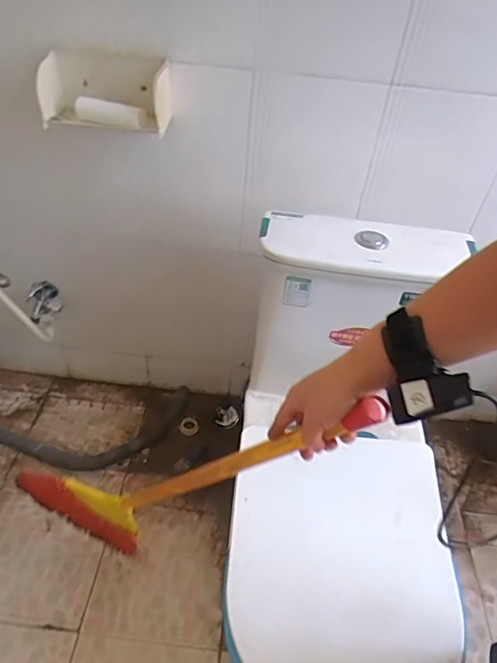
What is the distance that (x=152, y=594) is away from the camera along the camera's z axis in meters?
1.131

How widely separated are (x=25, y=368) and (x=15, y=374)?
0.163ft

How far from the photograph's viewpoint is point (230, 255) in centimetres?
121.1

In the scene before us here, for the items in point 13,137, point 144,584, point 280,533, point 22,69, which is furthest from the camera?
point 144,584

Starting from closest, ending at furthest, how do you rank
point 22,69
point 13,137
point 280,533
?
point 280,533 < point 22,69 < point 13,137

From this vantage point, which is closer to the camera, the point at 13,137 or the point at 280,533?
the point at 280,533

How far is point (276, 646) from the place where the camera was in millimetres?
711

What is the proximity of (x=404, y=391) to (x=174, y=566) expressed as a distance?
98.5 cm

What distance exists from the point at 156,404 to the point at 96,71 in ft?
3.233

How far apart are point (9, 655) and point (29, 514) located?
30.9cm

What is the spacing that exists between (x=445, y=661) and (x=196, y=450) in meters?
0.889

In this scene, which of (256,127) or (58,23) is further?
(256,127)

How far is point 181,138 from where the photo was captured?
100.4cm

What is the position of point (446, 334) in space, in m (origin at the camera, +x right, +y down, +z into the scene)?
(0.172, 0.002, 0.423)

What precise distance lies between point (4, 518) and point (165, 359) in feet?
1.945

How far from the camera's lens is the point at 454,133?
3.243ft

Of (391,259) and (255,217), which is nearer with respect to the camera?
(391,259)

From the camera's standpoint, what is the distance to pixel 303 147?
41.24 inches

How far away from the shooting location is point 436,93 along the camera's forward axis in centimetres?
87.6

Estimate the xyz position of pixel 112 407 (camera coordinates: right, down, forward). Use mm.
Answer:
(-419, 234, 1502)

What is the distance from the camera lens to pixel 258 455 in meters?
0.592

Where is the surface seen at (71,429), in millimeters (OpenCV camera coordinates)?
(-517, 286, 1426)

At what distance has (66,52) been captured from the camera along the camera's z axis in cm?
87.6
